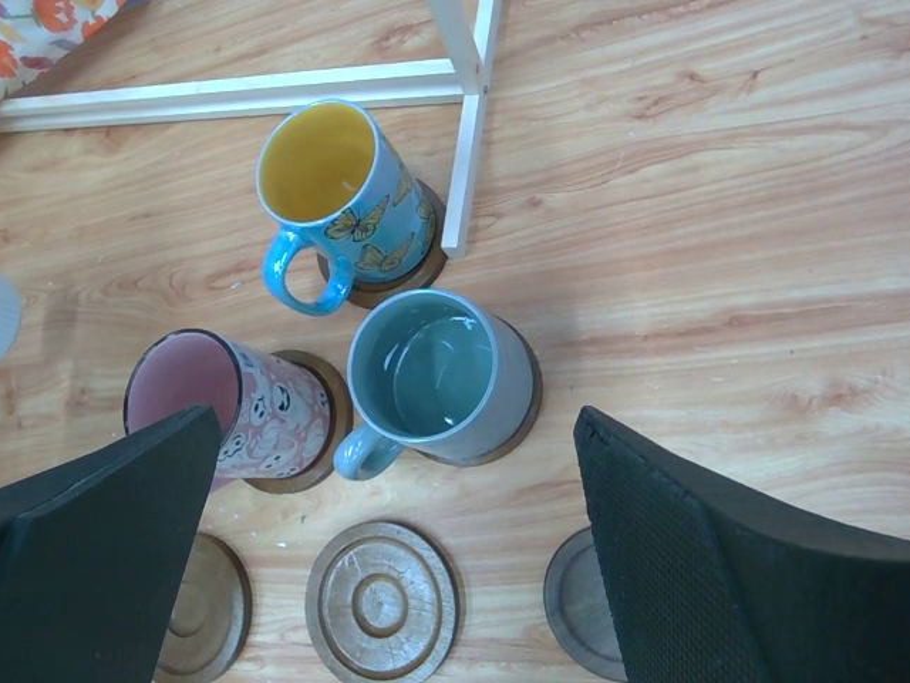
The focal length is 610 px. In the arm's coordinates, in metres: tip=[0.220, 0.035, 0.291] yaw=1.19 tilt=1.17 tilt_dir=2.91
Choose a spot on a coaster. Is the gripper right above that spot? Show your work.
Coaster: pixel (380, 586)
Where the gripper would land: (546, 479)
Error right in the picture ≈ -0.115 m
Error up in the picture ≈ -0.070 m
Picture right, in the arm's axes = (cos(yaw), sin(yaw)) = (cos(1.19), sin(1.19)) = (0.372, 0.928)
Picture up, in the arm's axes = (-sin(yaw), cos(yaw)) = (-0.928, 0.372)
Move = error right × picture right + error up × picture up = -0.115 × (0.372, 0.928) + (-0.070) × (-0.928, 0.372) = (0.022, -0.133) m
New position = tip + move = (0.220, 0.035) + (0.022, -0.133) = (0.242, -0.098) m
Distance to move = √(0.022² + (-0.133)²) = 0.135 m
Lined up (within 0.02 m)? 0.135 ≥ 0.02, so no
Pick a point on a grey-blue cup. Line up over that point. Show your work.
Grey-blue cup: pixel (438, 356)
Where the gripper would land: (546, 479)
Error right in the picture ≈ -0.068 m
Error up in the picture ≈ 0.085 m
Picture right, in the arm's axes = (cos(yaw), sin(yaw)) = (cos(1.19), sin(1.19)) = (0.372, 0.928)
Picture up, in the arm's axes = (-sin(yaw), cos(yaw)) = (-0.928, 0.372)
Move = error right × picture right + error up × picture up = -0.068 × (0.372, 0.928) + 0.085 × (-0.928, 0.372) = (-0.104, -0.031) m
New position = tip + move = (0.220, 0.035) + (-0.104, -0.031) = (0.116, 0.004) m
Distance to move = √((-0.104)² + (-0.031)²) = 0.109 m
Already lined up (within 0.02 m)? 0.109 ≥ 0.02, so no
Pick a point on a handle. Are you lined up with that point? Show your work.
Handle: pixel (292, 241)
Where the gripper would land: (546, 479)
Error right in the picture ≈ -0.132 m
Error up in the picture ≈ 0.140 m
Picture right, in the arm's axes = (cos(yaw), sin(yaw)) = (cos(1.19), sin(1.19)) = (0.372, 0.928)
Picture up, in the arm's axes = (-sin(yaw), cos(yaw)) = (-0.928, 0.372)
Move = error right × picture right + error up × picture up = -0.132 × (0.372, 0.928) + 0.140 × (-0.928, 0.372) = (-0.179, -0.070) m
New position = tip + move = (0.220, 0.035) + (-0.179, -0.070) = (0.041, -0.035) m
Distance to move = √((-0.179)² + (-0.070)²) = 0.192 m
Lined up (within 0.02 m)? 0.192 ≥ 0.02, so no
